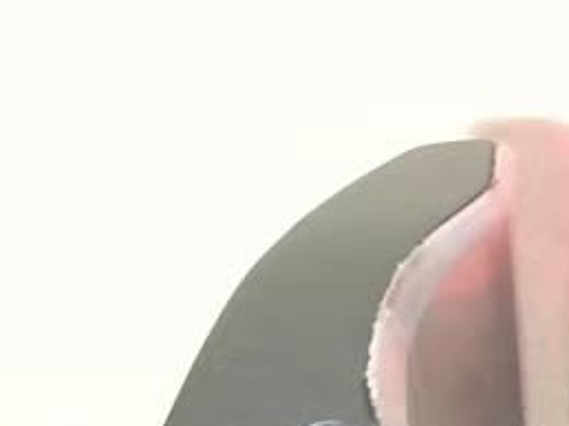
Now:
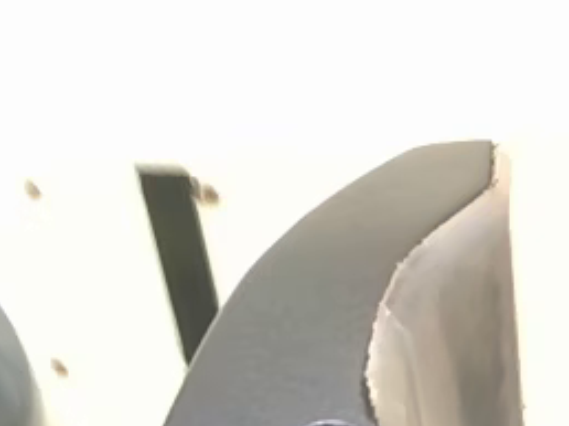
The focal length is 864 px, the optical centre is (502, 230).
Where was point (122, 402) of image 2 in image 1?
out of view
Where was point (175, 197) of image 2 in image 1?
out of view
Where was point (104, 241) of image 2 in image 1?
out of view
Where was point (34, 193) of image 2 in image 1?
out of view
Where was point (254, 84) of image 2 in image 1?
out of view
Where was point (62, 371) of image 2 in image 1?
out of view
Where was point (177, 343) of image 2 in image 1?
out of view
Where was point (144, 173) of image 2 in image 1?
out of view
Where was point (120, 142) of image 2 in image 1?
out of view
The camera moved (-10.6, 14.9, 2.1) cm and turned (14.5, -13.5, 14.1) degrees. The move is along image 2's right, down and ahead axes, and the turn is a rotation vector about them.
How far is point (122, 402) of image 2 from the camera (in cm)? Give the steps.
Match in image 1: out of view, so can't triangulate
Depth ≈ 29.4 cm
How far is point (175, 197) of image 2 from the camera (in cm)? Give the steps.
Match in image 1: out of view, so can't triangulate
Depth ≈ 25.3 cm
